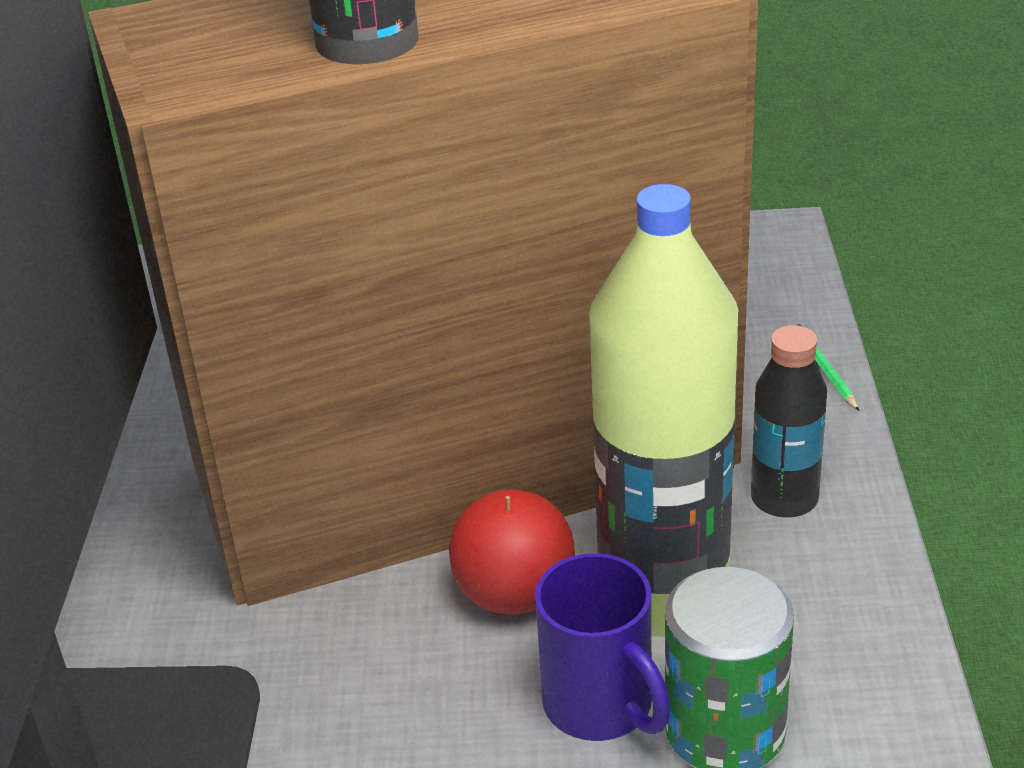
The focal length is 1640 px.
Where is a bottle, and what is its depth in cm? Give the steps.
Position in the image: (664, 402)
Edge pixels: (593, 410), (734, 410)
Size in the image = 734 - 593 = 141 px
True size ~ 8.5 cm
Depth = focal length * true size / size in the image = 1640 * 8.5 / 141 = 98.9 cm
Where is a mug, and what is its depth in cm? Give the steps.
Position in the image: (602, 664)
Edge pixels: (586, 554), (610, 739)
Size in the image = sqrt((610 - 586)**2 + (739 - 554)**2) = 187 px
True size ~ 11.5 cm
Depth = focal length * true size / size in the image = 1640 * 11.5 / 187 = 100.9 cm
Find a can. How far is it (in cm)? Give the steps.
Position in the image: (728, 668)
Edge pixels: (665, 667), (790, 667)
Size in the image = 790 - 665 = 125 px
True size ~ 7.2 cm
Depth = focal length * true size / size in the image = 1640 * 7.2 / 125 = 94.5 cm
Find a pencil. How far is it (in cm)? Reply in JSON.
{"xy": [835, 378], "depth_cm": 127.3}
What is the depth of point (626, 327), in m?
0.943
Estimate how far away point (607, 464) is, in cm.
101.4
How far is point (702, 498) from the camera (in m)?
1.013
